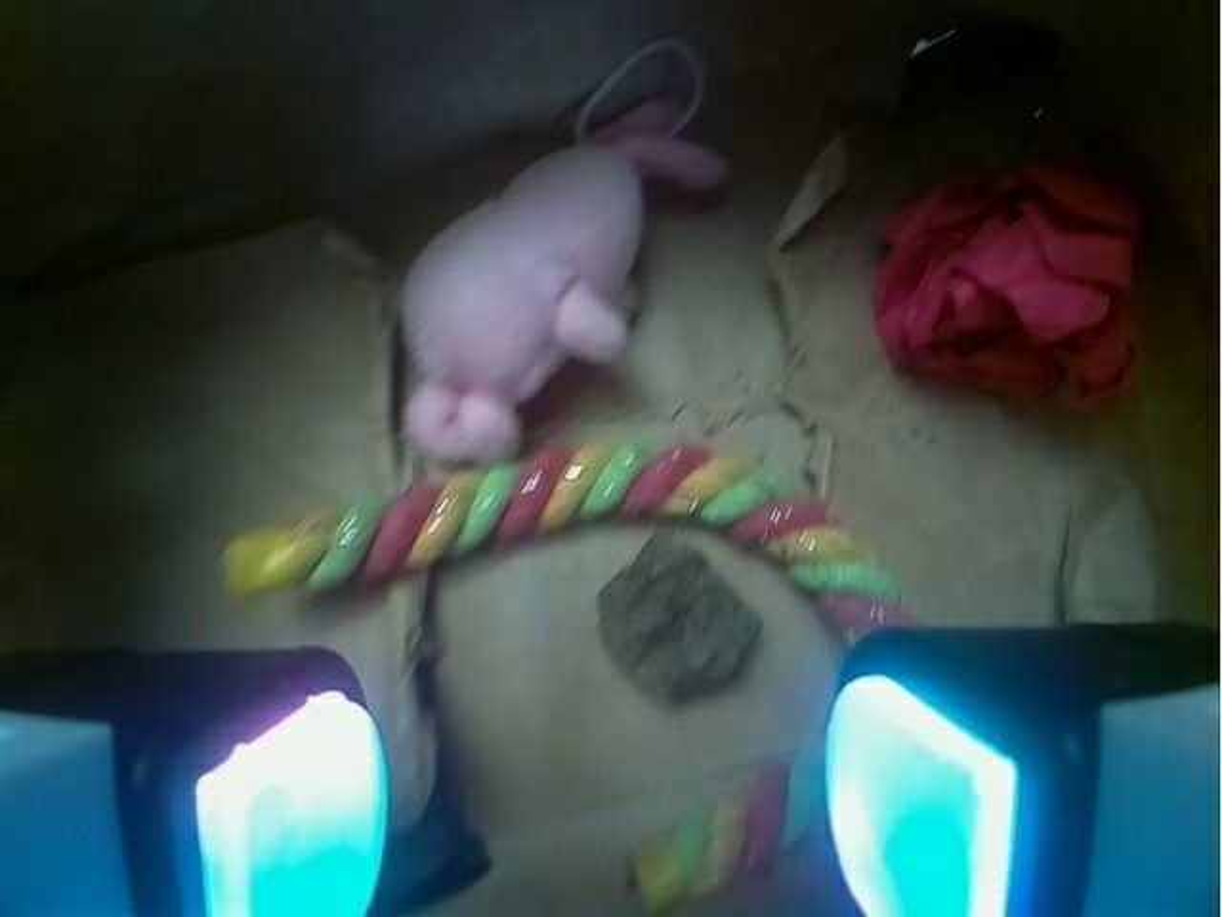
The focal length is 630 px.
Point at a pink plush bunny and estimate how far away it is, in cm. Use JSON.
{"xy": [526, 297], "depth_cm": 12.8}
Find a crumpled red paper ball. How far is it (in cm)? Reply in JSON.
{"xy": [1009, 283], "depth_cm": 11.6}
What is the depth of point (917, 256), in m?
0.14
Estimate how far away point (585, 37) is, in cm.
14.2
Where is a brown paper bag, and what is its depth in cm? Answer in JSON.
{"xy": [230, 383], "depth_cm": 15.5}
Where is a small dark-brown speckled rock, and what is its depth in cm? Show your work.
Location: (676, 614)
Endpoints: (627, 676), (724, 579)
Size in pixels = sqrt((724 - 627)^2 + (676 - 579)^2) = 137 px
True size: about 3.0 cm
Depth = focal length * true size / size in pixels = 630 * 3.0 / 137 = 13.8 cm
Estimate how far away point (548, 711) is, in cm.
15.0
